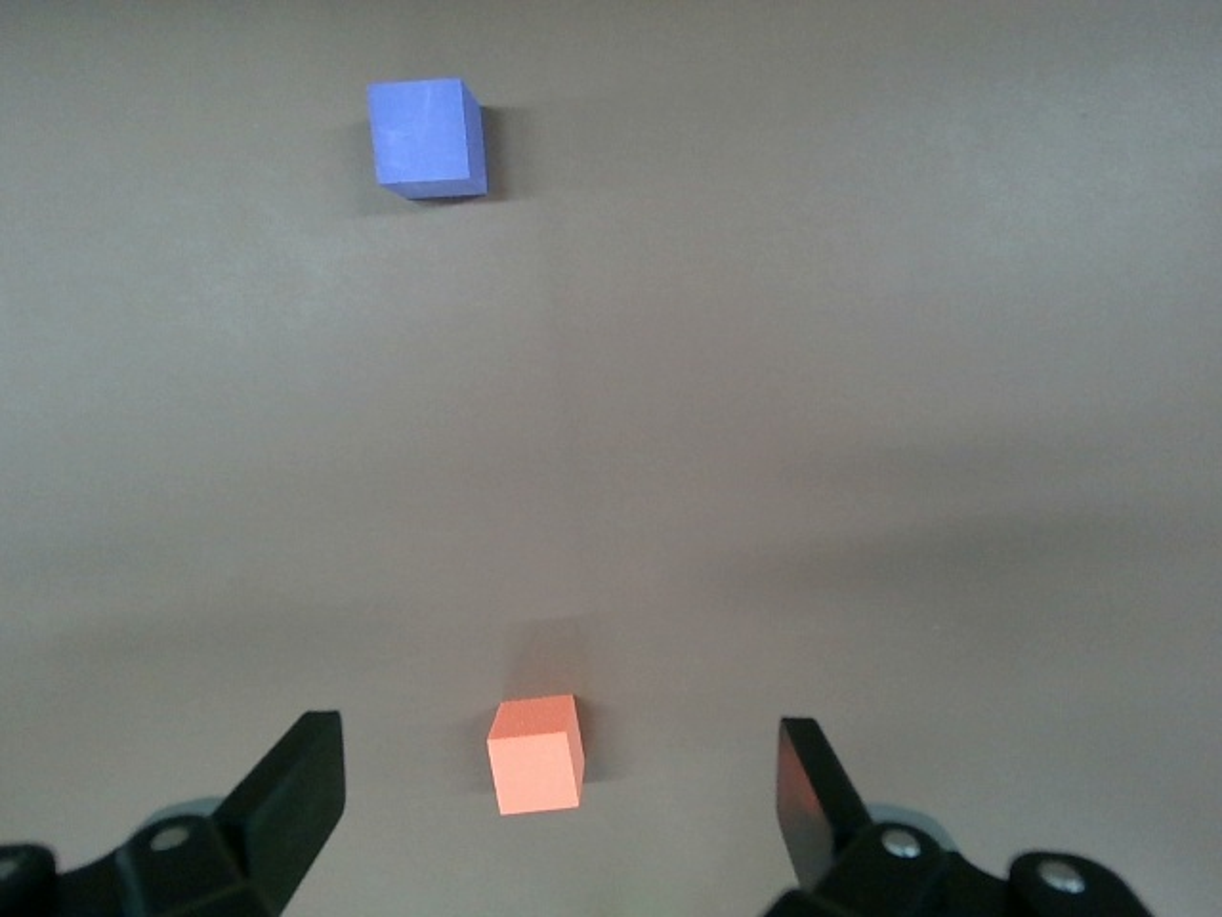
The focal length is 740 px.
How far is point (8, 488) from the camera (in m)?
0.57
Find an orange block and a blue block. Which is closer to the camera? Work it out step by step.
Orange block: pixel (537, 755), depth ≈ 54.5 cm
Blue block: pixel (426, 123), depth ≈ 45.6 cm
Comparison: 45.6 < 54.5
Closer: blue block
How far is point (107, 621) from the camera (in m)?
0.59
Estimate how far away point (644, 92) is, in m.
0.51
